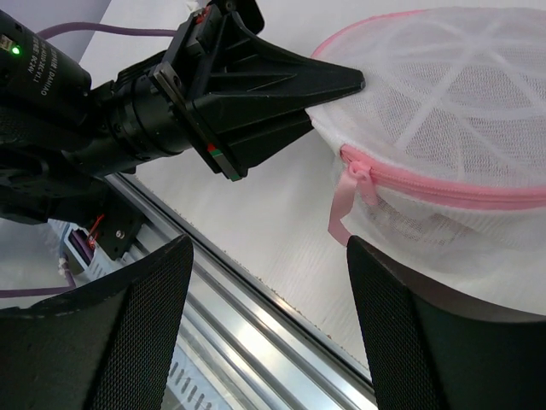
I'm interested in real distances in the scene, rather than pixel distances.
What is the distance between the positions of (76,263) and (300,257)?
1.130 ft

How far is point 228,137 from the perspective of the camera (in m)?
0.18

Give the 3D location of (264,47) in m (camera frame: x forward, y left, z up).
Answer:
(0.189, 0.006, 0.089)

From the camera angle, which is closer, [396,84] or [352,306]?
[396,84]

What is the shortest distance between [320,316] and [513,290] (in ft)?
0.44

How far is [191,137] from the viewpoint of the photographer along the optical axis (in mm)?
185

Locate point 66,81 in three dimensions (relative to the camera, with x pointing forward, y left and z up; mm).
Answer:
(189, 119, 70)

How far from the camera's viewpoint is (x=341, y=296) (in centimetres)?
26.4

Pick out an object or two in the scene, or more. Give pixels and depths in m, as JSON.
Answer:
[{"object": "bag", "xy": [452, 111], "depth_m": 0.145}]

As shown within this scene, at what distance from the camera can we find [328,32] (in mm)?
335

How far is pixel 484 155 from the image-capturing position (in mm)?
133

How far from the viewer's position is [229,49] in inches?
7.89

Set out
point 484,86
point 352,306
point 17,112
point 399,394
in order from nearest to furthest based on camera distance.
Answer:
point 399,394
point 484,86
point 17,112
point 352,306

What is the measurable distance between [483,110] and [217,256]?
0.26 meters

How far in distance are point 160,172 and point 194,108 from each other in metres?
0.27

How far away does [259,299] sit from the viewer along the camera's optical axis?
0.989 feet

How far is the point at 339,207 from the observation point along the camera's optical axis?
6.12 inches
